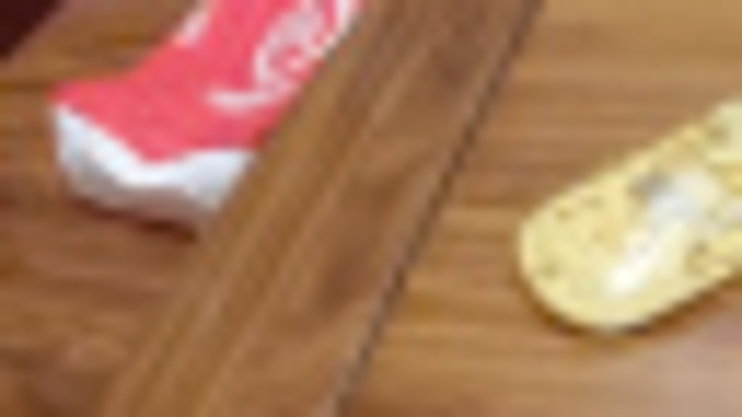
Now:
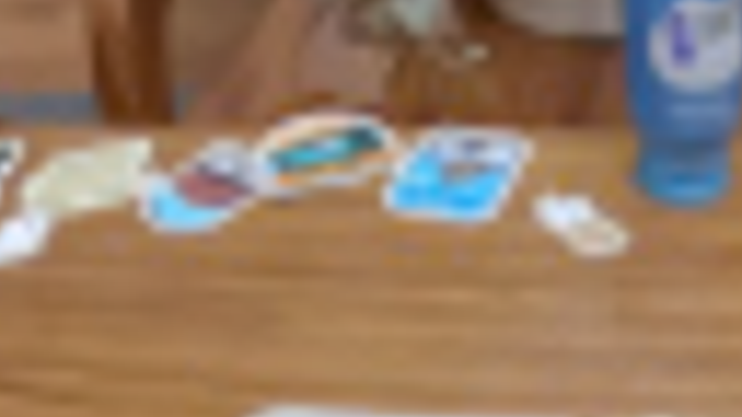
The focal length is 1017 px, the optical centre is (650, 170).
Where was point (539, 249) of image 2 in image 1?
out of view
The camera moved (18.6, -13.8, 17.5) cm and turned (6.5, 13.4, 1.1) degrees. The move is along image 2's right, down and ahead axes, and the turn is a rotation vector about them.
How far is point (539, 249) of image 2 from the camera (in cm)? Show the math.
Same point in image 1: out of view, so can't triangulate
Estimated depth ≈ 37.6 cm
